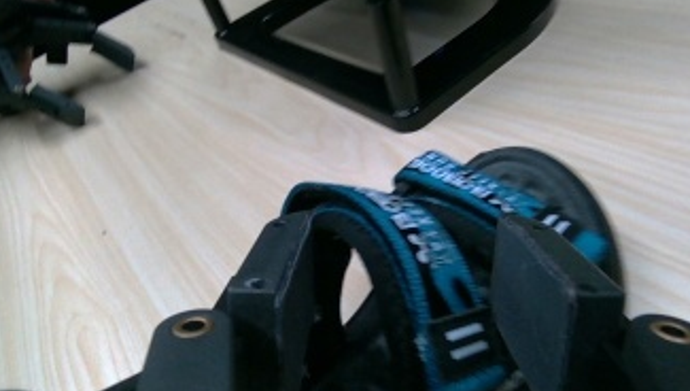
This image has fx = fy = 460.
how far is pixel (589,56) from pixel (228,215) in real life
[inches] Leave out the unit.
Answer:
8.9
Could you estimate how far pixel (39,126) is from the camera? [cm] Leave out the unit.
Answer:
43.3
